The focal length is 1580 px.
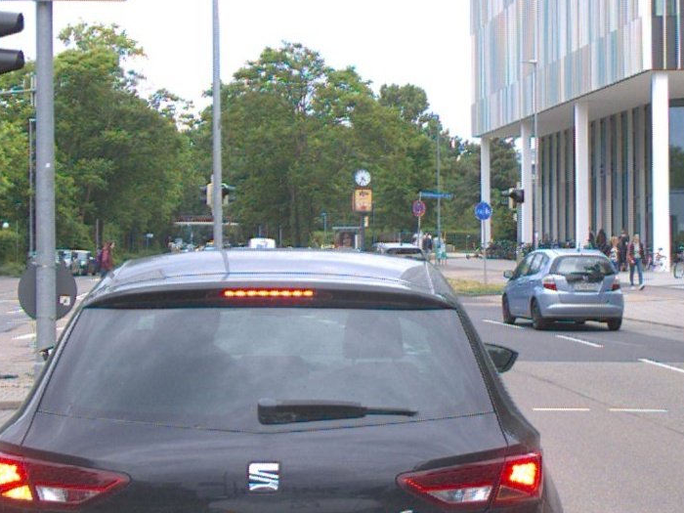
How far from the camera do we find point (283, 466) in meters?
4.07

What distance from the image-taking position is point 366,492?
13.3 ft

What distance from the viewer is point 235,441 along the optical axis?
13.3 ft

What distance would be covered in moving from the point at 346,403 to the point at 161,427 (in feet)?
1.59

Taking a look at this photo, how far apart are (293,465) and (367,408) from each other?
24 centimetres

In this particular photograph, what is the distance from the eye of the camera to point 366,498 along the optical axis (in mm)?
4000

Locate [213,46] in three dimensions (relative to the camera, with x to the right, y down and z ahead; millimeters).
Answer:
(-3434, -5376, 42258)

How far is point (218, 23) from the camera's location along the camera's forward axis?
139 ft

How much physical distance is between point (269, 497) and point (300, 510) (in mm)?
95

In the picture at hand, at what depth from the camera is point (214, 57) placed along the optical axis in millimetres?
42229

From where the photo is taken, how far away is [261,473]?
13.2 ft

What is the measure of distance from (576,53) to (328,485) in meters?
75.5

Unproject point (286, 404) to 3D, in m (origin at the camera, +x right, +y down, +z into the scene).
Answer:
(-0.15, 0.38, 4.27)

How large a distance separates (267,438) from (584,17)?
243 feet

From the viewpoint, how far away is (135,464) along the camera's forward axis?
13.5 feet

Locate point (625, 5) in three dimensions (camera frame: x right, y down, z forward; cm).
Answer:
(1238, -1042, 6844)

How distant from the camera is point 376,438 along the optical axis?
3.96m

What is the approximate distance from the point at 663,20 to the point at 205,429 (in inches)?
2527
